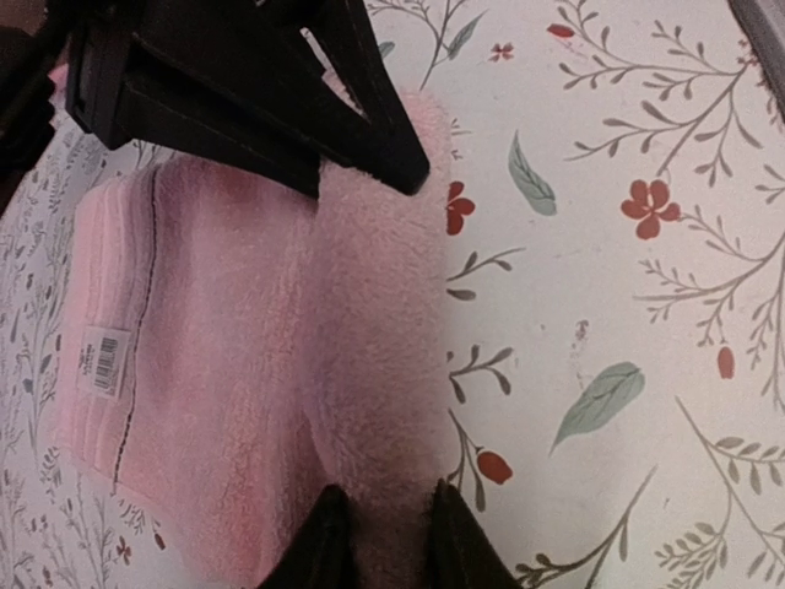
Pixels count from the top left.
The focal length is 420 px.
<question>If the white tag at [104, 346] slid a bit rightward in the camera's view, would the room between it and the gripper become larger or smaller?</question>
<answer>Smaller</answer>
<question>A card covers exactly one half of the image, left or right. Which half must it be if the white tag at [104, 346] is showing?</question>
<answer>Right</answer>
